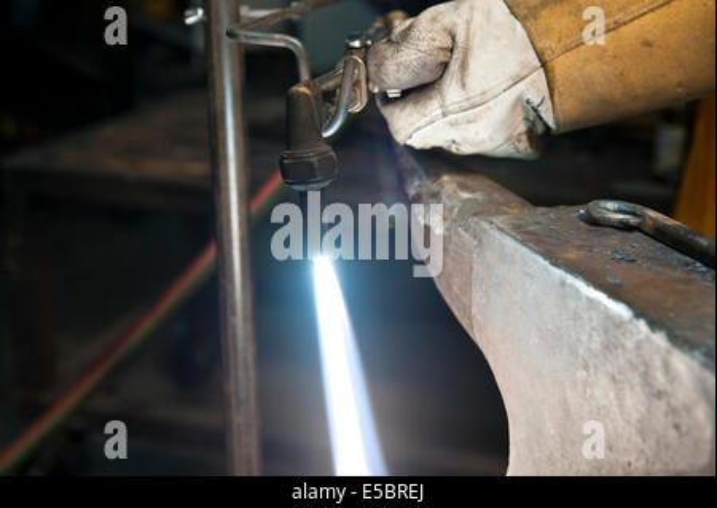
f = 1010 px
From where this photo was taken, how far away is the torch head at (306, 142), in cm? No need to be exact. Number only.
79
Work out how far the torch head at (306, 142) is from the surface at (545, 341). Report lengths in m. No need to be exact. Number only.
0.24
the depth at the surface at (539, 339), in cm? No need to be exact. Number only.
74
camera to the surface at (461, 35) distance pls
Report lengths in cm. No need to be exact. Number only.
89
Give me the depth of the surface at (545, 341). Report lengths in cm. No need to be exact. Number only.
73
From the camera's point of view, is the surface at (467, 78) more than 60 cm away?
Yes
